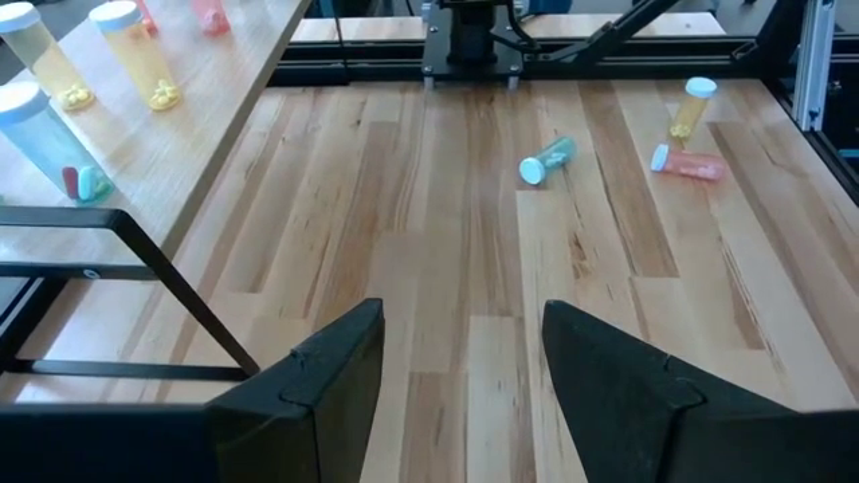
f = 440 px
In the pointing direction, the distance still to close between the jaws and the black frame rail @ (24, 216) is 8.1 centimeters.
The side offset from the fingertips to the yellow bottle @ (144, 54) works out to 19.0 centimeters left.
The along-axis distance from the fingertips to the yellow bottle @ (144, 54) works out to 19.5 centimeters.
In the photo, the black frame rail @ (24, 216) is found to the left of the gripper.
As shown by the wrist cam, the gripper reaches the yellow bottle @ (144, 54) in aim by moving up.
